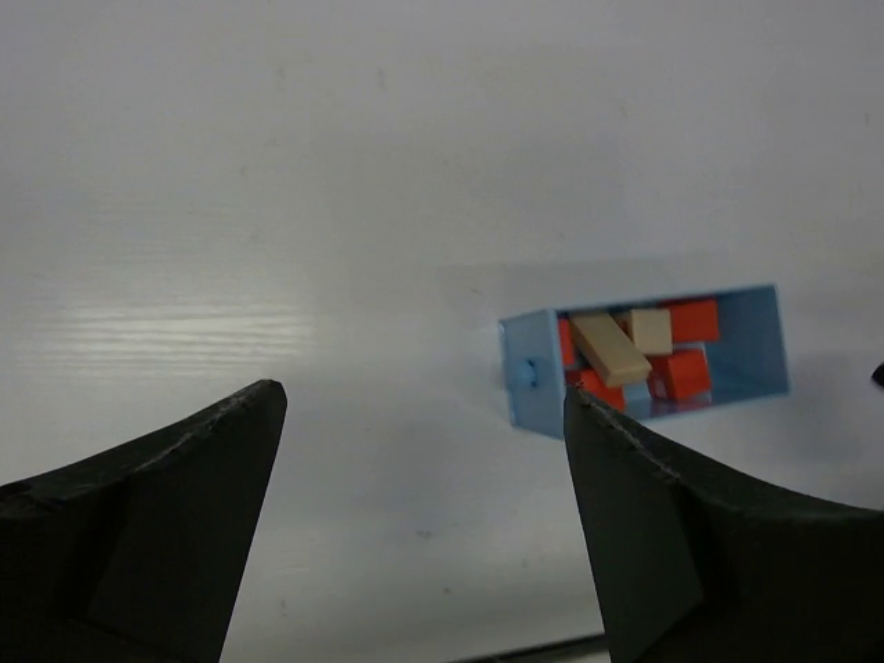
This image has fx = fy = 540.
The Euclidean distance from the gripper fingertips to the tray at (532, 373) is 0.19 m.
